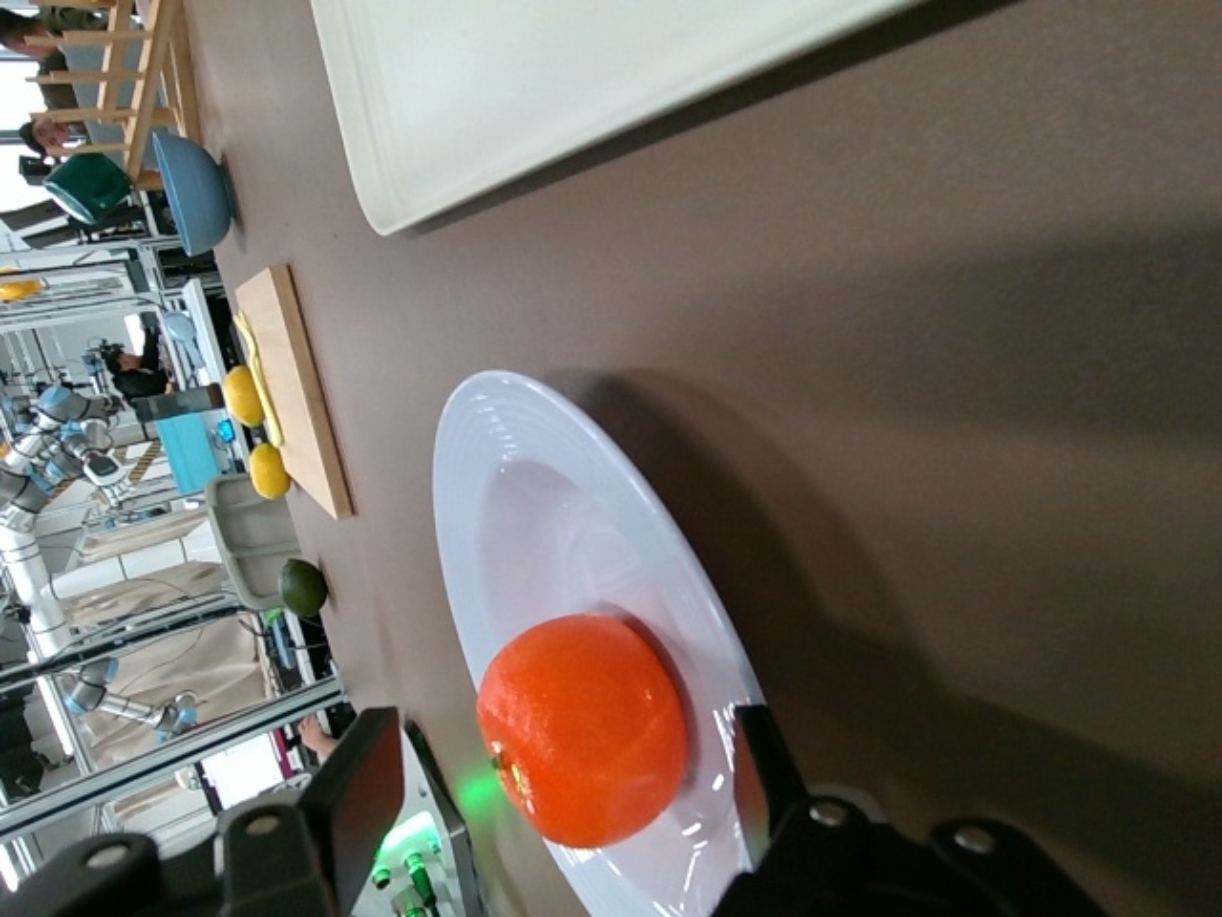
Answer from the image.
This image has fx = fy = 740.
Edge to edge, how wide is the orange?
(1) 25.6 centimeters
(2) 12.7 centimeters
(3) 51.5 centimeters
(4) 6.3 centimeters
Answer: 4
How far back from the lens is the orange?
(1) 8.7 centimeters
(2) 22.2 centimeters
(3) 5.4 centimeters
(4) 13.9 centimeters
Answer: 2
